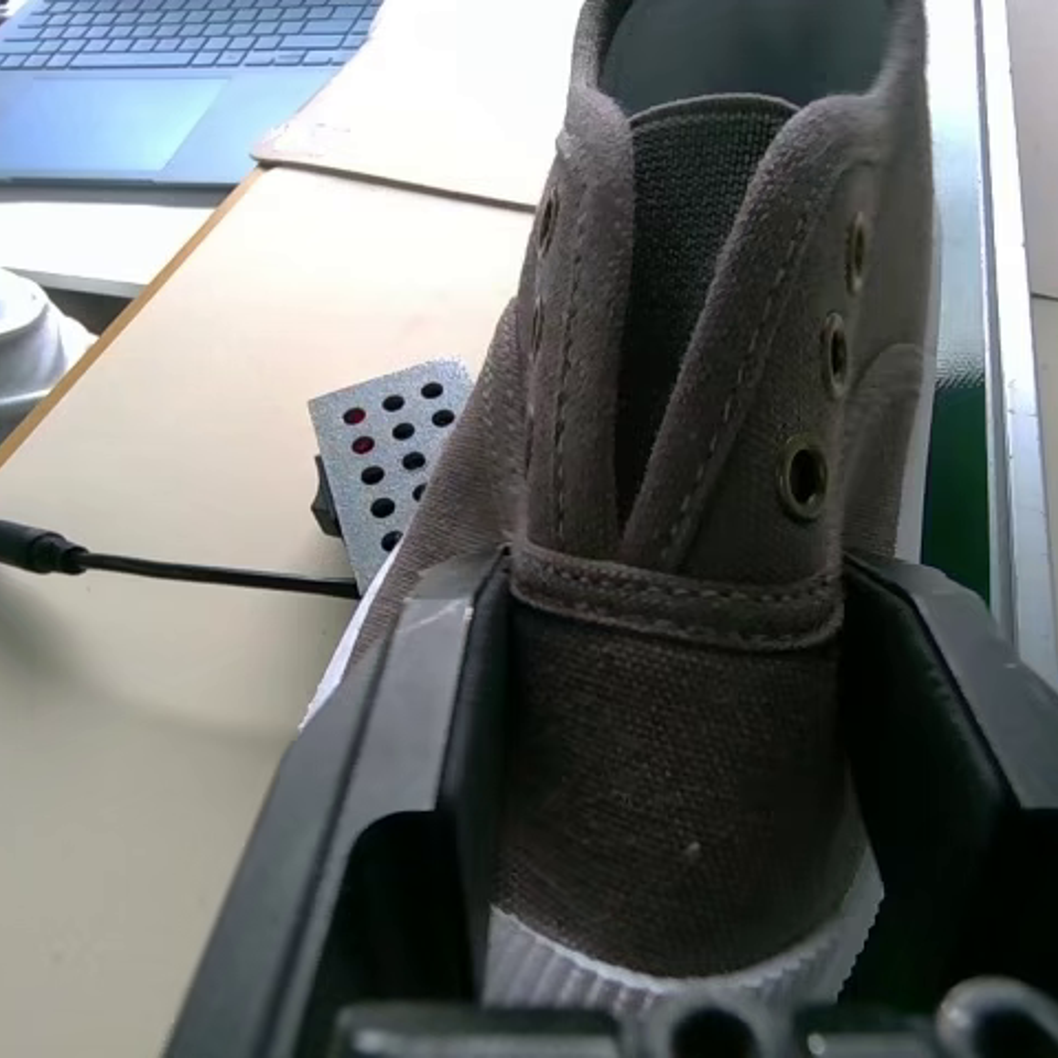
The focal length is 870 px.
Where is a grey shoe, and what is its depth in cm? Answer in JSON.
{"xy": [682, 430], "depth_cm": 7.7}
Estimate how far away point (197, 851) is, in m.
0.188
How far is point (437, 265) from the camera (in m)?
0.289
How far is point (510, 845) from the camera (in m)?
0.083
